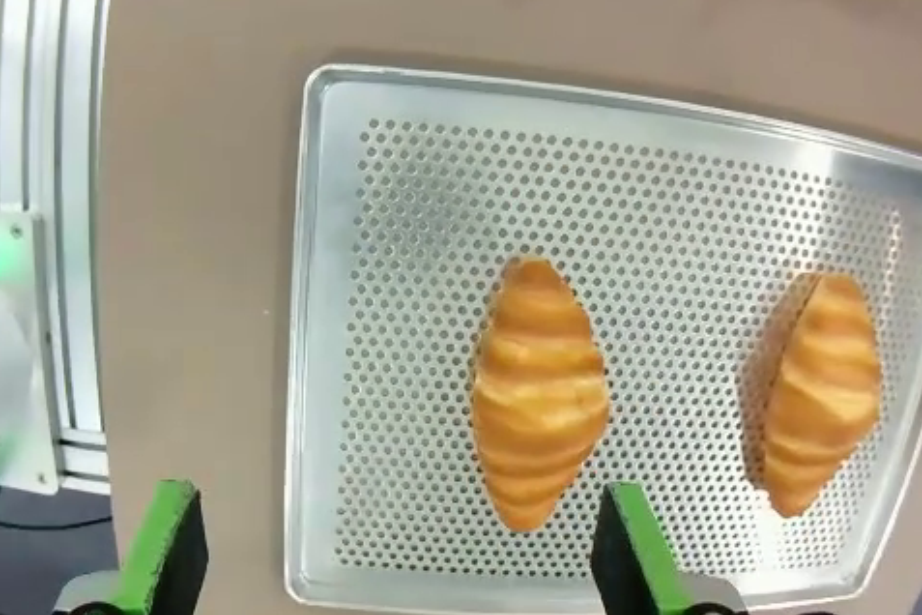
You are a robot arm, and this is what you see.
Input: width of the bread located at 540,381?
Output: 2.6 inches.
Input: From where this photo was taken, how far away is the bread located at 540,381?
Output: 12.7 inches.
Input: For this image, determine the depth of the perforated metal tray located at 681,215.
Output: 13.6 inches.
